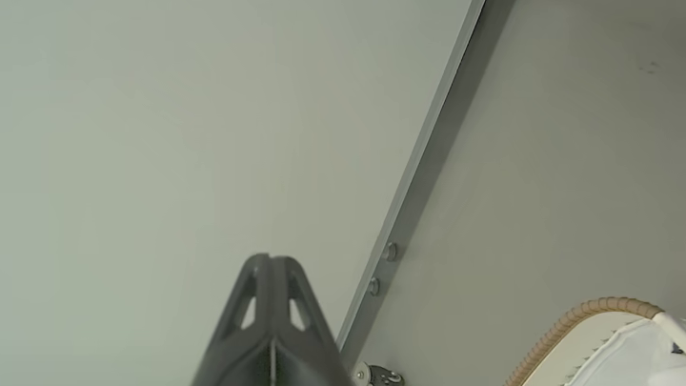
For this image, determine the depth of the spot at (88, 157). No need to be exact.
Answer: 69 cm
Looking at this photo, is the spot at (376, 79) or the spot at (615, 275) farther from where the picture was taken?
Answer: the spot at (376, 79)
Tell me the distance from the viewpoint to the spot at (606, 120). No need to be exact.
Answer: 64 cm
Now determine: the spot at (14, 13) or the spot at (344, 81), which is farther from the camera?
Answer: the spot at (344, 81)
